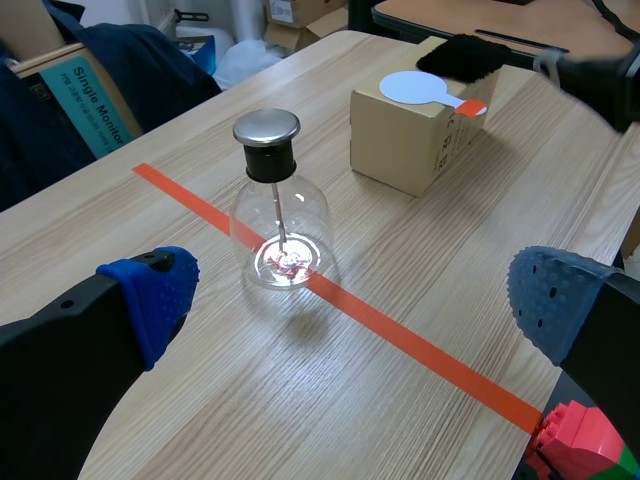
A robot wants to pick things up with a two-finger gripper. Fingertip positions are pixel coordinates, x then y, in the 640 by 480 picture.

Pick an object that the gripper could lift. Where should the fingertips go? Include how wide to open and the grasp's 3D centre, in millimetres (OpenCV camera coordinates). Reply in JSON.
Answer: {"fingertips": [[234, 176], [311, 144]], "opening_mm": 67, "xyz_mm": [-38, -69, 307]}

